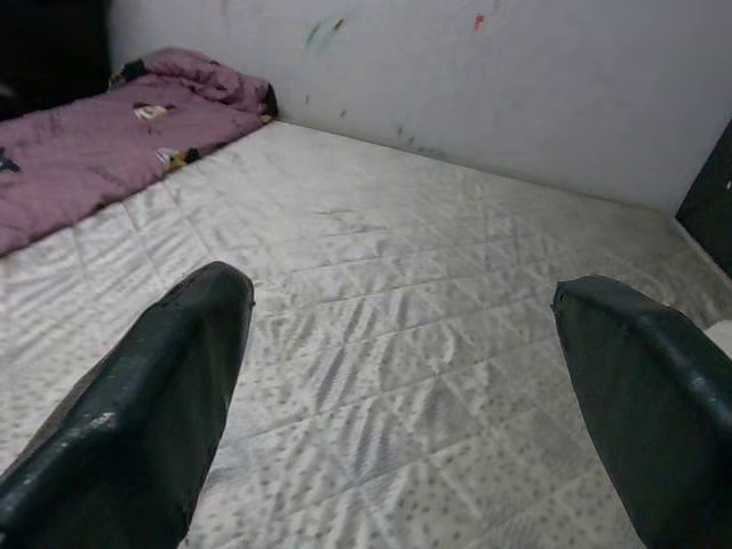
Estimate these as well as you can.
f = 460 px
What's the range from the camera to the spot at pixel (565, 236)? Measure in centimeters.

111.7 centimeters

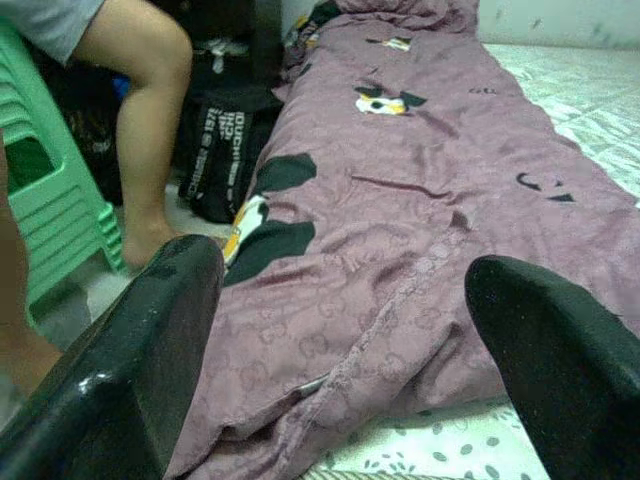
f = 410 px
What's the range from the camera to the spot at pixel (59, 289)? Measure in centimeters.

88.7 centimeters

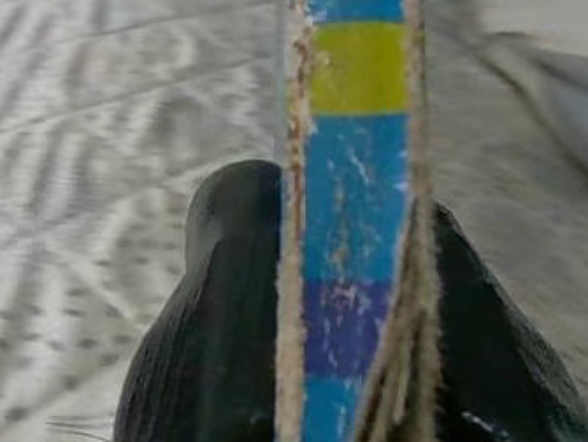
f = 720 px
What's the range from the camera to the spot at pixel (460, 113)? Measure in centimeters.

64.0 centimeters

